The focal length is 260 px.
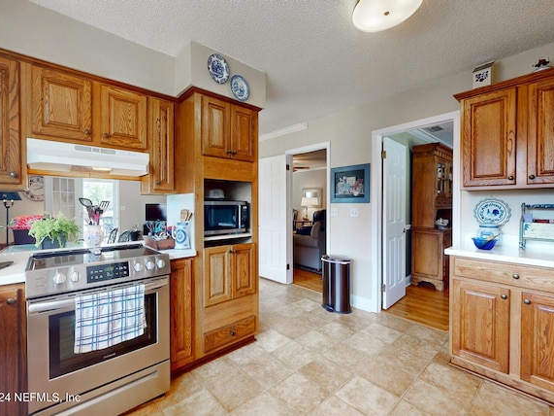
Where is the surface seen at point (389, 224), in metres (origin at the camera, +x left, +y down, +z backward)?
(-1.43, 0.20, -3.18)

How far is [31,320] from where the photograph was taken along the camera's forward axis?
1376mm

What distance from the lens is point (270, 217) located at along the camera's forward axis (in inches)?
170

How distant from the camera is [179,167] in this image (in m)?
2.26

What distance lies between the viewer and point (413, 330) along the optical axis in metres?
2.58

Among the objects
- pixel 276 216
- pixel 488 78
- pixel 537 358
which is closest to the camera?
pixel 537 358

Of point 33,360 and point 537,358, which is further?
point 537,358

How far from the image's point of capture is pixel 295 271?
16.4 ft

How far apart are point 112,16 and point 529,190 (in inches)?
135

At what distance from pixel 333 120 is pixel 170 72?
6.96ft

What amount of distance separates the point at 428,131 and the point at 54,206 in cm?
475

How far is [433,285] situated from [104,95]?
466 centimetres

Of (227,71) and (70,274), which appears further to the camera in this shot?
(227,71)

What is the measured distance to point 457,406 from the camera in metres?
1.60

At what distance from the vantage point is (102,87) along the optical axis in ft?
6.35

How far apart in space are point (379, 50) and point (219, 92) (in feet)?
4.50

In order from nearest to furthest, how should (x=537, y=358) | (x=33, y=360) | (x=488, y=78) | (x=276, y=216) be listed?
(x=33, y=360)
(x=537, y=358)
(x=488, y=78)
(x=276, y=216)

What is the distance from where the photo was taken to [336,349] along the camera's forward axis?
2.28 m

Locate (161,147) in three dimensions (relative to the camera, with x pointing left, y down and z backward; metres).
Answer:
(0.97, -0.51, -2.20)

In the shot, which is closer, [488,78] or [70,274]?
[70,274]

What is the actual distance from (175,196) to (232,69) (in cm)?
125

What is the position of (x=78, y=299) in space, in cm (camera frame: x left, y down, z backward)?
(110, 51, -146)

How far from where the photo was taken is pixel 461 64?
88.9 inches
